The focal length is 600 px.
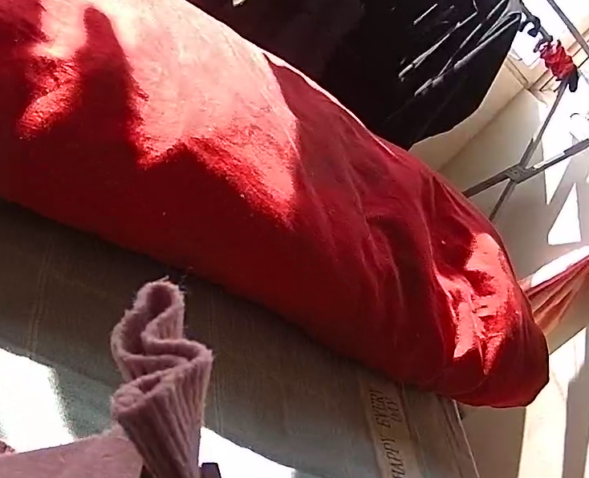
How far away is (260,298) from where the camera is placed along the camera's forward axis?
0.57 m

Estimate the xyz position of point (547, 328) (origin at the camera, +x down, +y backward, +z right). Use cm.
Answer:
(26.3, -185.3, 85.1)

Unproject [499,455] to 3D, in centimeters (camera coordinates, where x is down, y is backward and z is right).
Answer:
(65.0, -173.0, 67.2)

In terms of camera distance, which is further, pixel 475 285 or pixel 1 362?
pixel 475 285

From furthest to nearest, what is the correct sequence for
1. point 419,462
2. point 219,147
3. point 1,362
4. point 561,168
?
point 561,168 → point 419,462 → point 219,147 → point 1,362

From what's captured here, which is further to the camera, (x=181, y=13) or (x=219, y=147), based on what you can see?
(x=181, y=13)

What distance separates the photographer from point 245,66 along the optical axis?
698 mm

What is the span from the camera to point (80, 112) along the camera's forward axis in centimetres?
43.8

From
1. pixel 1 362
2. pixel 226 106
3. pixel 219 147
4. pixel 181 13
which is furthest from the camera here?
pixel 181 13

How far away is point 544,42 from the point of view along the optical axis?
7.203 ft

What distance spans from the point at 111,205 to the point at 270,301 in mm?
191

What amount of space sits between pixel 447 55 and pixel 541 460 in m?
1.19

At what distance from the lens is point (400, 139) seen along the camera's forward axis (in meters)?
1.59

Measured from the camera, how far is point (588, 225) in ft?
6.49

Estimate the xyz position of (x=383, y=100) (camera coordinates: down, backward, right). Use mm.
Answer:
(-402, -1695, 266)

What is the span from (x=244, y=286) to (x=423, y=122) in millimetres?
1136

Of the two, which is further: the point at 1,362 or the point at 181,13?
the point at 181,13

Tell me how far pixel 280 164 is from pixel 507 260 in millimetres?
435

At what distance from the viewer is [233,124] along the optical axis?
55.3cm

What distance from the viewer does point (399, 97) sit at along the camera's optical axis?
1.65 metres

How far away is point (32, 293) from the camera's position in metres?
0.41

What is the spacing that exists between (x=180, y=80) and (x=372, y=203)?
0.927 feet

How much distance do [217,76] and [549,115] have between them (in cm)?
205.5
